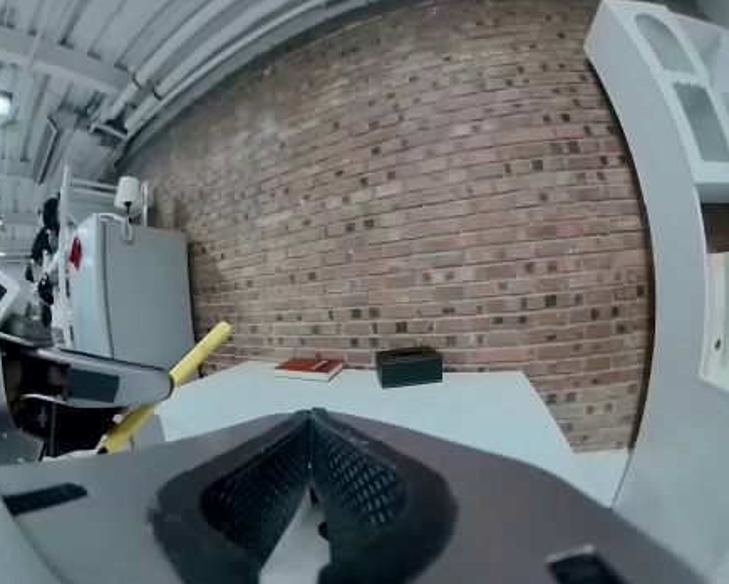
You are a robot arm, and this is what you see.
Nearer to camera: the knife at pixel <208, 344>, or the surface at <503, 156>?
knife at pixel <208, 344>
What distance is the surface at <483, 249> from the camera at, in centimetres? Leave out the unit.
86.2
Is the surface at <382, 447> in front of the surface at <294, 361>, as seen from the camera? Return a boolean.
true
